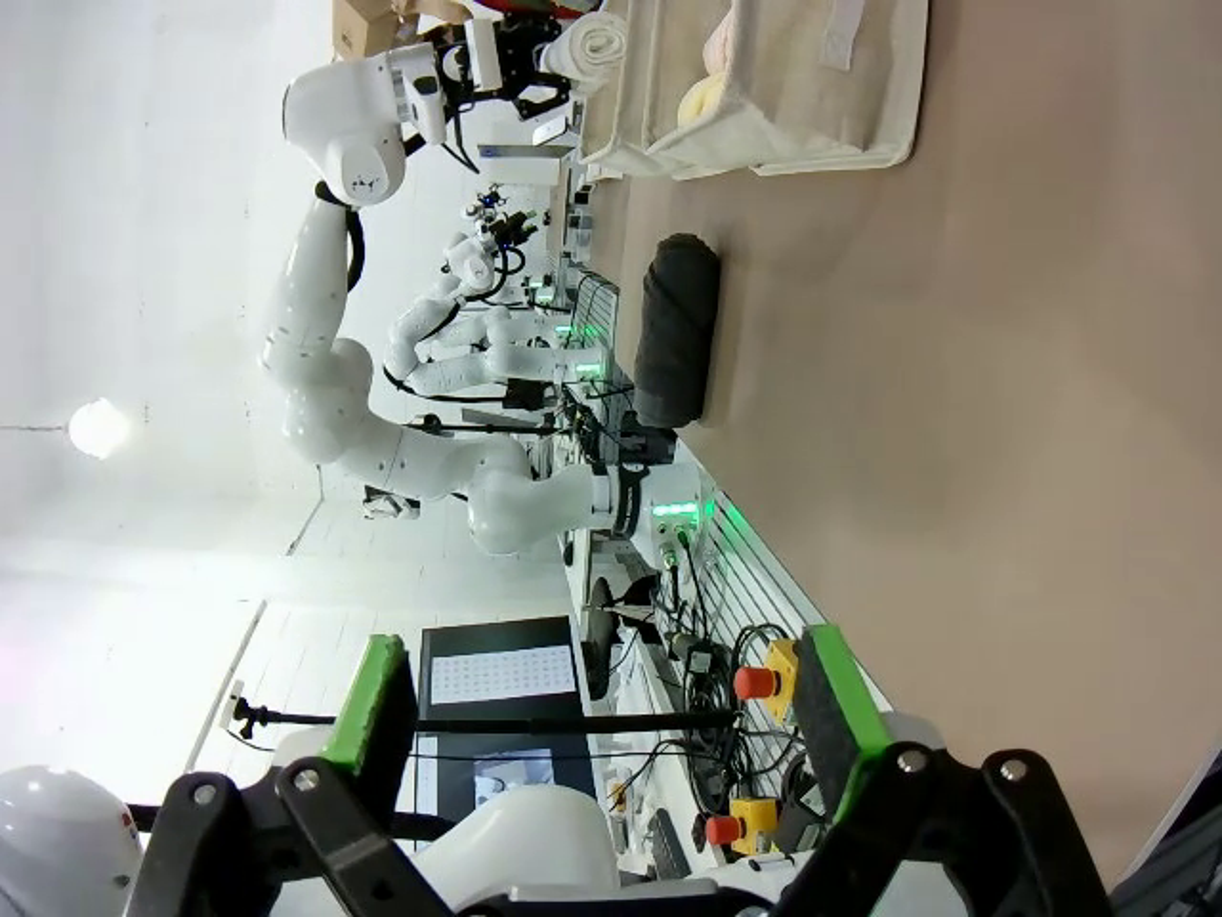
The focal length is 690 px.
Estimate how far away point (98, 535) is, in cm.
409.2
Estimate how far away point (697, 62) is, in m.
0.572
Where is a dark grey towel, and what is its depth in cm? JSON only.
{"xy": [678, 325], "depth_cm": 72.1}
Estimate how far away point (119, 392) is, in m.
4.341
